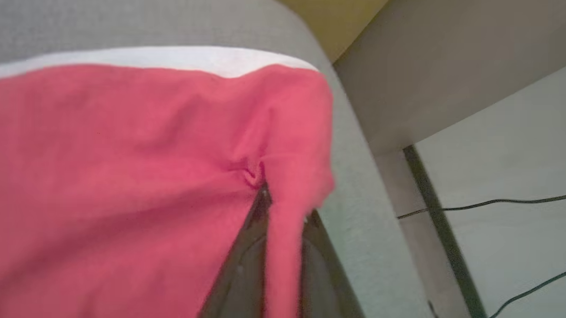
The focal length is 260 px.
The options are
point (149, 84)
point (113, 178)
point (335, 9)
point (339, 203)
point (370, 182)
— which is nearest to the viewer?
point (113, 178)

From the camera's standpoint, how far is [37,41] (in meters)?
0.14

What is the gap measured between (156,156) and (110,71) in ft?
0.19

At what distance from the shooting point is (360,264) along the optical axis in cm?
16.3

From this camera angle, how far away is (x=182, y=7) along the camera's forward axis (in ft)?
0.62

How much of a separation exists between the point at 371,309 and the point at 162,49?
209mm

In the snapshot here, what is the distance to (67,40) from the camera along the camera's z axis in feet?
0.47

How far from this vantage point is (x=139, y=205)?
4.70 inches

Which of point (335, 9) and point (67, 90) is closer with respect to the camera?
point (67, 90)

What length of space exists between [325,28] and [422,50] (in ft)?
0.54

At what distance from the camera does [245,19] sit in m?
0.21

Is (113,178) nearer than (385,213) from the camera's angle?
Yes

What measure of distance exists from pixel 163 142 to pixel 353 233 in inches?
5.07

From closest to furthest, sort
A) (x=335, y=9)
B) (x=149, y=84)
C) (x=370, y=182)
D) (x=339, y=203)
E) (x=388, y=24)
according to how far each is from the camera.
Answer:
1. (x=149, y=84)
2. (x=339, y=203)
3. (x=370, y=182)
4. (x=335, y=9)
5. (x=388, y=24)

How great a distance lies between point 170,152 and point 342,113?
13.7 cm

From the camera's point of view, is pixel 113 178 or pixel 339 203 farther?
pixel 339 203

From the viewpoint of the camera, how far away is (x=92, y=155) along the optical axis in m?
0.12

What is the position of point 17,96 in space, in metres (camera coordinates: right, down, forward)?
(-0.128, -0.031, 0.119)

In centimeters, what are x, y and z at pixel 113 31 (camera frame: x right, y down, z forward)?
(-10.4, -7.9, 15.7)

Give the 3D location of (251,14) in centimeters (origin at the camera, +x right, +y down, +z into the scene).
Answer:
(-2.6, -11.9, 21.7)

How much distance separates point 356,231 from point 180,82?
145 mm

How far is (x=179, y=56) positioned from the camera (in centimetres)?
16.6

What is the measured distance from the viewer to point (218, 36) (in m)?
0.19
